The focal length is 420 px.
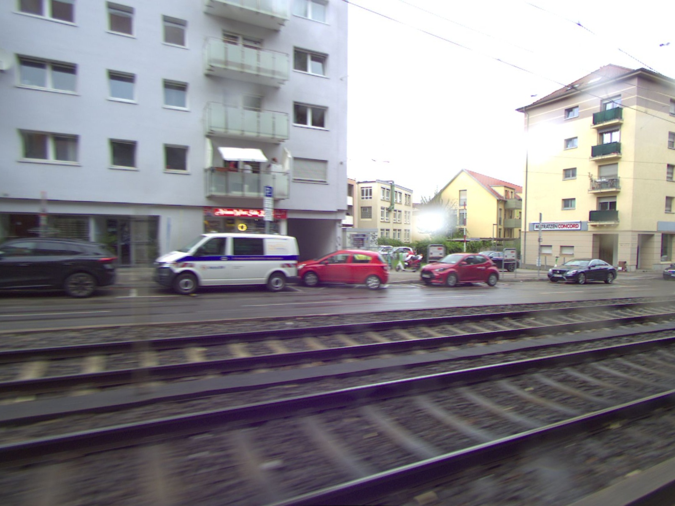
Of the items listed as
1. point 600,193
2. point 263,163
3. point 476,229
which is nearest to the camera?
point 263,163

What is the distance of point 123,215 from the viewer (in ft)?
64.0

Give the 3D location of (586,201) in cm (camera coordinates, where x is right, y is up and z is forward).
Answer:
(2270, 452, 3711)

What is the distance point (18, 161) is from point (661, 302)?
23.9 meters

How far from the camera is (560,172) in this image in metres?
39.5

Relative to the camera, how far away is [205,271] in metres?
13.6

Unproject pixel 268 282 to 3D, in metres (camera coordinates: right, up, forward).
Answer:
(-2.42, -0.99, 14.61)

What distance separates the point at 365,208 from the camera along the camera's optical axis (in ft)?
217

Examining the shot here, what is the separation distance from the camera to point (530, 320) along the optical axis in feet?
32.3

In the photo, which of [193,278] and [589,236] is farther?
[589,236]

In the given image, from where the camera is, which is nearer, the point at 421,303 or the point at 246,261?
the point at 421,303

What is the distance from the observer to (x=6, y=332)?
258 inches

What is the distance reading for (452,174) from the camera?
202 ft

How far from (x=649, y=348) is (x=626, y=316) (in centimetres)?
342

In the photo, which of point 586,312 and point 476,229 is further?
point 476,229

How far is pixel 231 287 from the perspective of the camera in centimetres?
1497

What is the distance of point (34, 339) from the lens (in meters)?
6.40

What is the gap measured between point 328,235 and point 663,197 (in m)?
33.2

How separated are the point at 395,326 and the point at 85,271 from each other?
9414 millimetres

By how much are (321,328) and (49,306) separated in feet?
23.4

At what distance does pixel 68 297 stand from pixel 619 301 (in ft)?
53.3

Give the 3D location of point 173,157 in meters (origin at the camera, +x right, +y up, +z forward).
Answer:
(-7.45, 4.20, 19.24)

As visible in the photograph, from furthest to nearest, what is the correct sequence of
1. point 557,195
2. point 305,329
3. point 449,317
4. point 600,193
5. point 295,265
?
1. point 557,195
2. point 600,193
3. point 295,265
4. point 449,317
5. point 305,329
